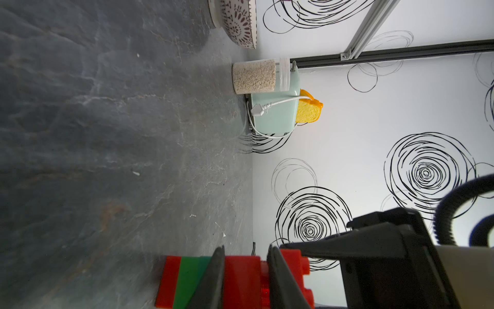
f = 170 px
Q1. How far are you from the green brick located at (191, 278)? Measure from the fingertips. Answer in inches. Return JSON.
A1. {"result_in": 2.0}

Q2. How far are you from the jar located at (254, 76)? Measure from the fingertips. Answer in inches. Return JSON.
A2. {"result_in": 13.5}

